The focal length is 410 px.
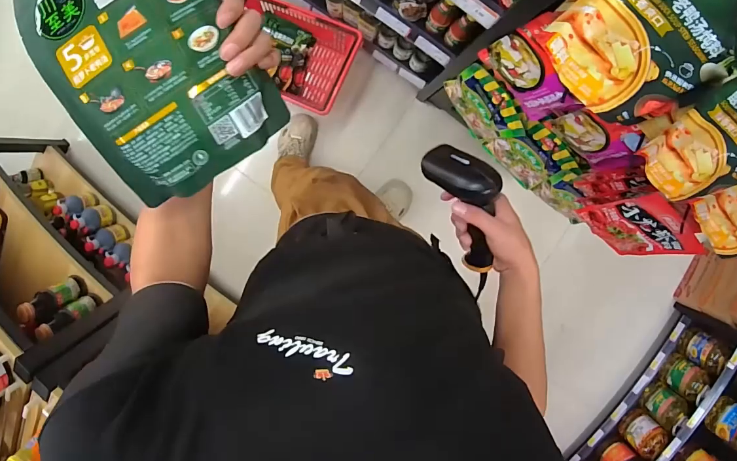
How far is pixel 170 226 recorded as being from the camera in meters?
0.363

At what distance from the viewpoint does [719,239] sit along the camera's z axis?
0.428m

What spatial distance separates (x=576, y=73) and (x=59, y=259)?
1133mm

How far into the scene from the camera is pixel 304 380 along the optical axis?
225 mm

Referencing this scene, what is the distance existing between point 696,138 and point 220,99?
49.9cm

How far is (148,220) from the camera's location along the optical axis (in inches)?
14.20

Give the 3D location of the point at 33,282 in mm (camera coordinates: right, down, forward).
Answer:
(-795, 156, 719)

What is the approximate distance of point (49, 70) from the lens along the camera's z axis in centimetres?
23.1

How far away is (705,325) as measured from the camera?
123.1 cm

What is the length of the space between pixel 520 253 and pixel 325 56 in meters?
1.013

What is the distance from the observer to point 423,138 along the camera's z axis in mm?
1333

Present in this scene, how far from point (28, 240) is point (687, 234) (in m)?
1.430

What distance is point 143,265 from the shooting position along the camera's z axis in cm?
35.8

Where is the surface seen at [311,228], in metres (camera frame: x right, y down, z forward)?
(-0.080, -0.003, 0.560)

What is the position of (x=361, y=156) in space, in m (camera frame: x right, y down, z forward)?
(-0.022, -0.246, 1.328)

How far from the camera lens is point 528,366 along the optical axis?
0.455 m
